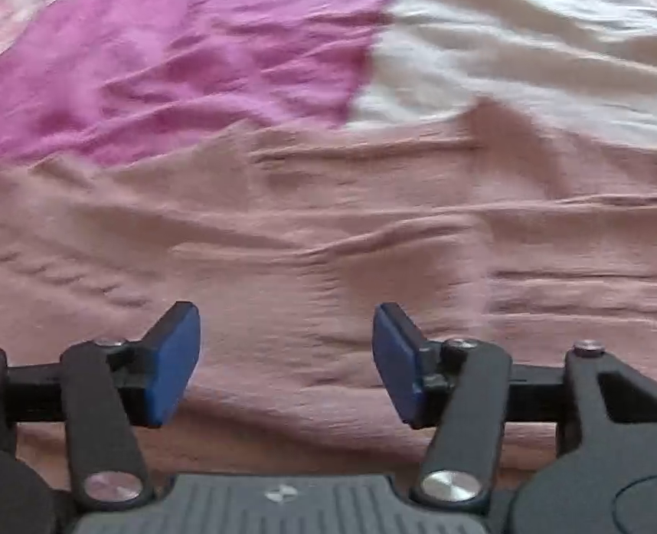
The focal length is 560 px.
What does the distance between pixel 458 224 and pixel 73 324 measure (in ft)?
0.591

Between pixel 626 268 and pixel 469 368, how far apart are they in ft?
0.582

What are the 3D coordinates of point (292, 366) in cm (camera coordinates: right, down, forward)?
(-1.4, 3.8, 21.8)

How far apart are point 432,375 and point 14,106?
0.471m

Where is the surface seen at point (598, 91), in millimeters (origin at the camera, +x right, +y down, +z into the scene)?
(177, -107, 328)

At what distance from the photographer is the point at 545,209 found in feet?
0.829

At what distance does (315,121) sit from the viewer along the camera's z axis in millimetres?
360

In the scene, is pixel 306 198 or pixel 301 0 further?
pixel 301 0

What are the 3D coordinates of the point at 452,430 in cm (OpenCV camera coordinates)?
(1.7, 2.2, 7.4)

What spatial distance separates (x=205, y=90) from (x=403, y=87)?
148mm

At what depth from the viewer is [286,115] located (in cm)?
37.3

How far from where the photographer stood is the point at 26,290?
266 millimetres

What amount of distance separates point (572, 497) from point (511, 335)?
0.166 metres

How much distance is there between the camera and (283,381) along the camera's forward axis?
0.215m

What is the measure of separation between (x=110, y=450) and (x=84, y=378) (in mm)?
22

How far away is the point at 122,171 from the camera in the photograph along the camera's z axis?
1.109 ft

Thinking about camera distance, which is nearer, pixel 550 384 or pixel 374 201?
pixel 550 384

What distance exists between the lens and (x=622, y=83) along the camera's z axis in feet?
1.071

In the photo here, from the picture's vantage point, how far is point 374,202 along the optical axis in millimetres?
293

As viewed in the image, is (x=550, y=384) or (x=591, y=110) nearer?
(x=550, y=384)

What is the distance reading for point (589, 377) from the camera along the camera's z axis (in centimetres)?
8.4

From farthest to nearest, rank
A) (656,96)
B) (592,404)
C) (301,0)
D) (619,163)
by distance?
(301,0) → (656,96) → (619,163) → (592,404)

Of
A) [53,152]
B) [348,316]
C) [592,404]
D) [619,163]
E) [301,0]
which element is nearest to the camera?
[592,404]
